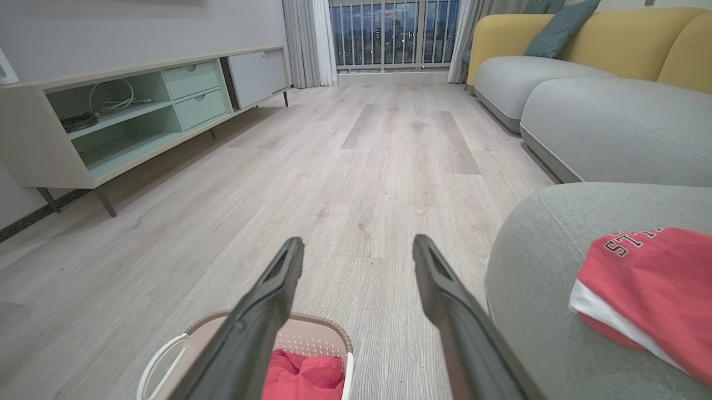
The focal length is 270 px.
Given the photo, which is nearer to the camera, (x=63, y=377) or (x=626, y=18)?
(x=63, y=377)

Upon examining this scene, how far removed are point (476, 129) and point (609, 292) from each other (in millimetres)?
1830

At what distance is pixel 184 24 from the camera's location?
1787 mm

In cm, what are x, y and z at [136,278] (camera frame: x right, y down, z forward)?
(-66.7, 23.6, 82.9)

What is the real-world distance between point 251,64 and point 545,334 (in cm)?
225.9

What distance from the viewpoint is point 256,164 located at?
5.078 ft

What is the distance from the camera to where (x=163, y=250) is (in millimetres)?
935

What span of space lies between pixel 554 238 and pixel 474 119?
1.932 metres

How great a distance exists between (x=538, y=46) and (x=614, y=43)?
69.1cm

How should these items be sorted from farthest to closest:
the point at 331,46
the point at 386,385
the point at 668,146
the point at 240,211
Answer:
1. the point at 331,46
2. the point at 240,211
3. the point at 668,146
4. the point at 386,385

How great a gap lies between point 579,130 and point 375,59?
3363 mm

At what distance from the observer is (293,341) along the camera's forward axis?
0.522 m

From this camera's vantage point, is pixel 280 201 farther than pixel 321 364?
Yes

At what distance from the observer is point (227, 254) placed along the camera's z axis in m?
0.900

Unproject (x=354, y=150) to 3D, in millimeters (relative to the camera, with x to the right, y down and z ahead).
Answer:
(-6, -297, 1654)

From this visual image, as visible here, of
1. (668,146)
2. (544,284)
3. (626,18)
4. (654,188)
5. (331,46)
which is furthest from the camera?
(331,46)

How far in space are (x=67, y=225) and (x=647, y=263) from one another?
1.703 meters

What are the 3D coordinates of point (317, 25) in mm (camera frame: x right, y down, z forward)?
(-460, -2133, 3342)

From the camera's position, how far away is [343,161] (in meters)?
1.522

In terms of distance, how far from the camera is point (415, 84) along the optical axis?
362.6cm

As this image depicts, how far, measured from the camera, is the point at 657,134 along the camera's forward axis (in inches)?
27.46

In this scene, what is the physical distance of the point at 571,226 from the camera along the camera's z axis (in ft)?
1.213

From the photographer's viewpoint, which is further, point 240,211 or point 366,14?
point 366,14
